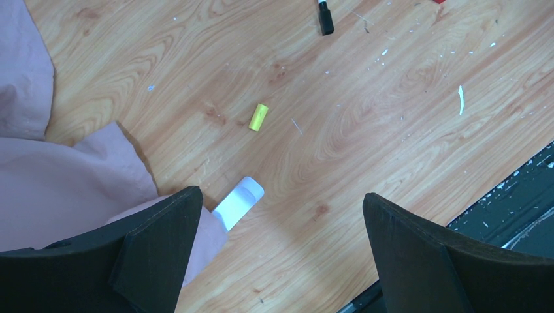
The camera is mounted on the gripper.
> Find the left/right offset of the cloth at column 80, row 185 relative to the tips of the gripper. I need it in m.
That's 0.227 m left.
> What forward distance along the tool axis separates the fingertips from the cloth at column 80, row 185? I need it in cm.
Estimated 9.2 cm.
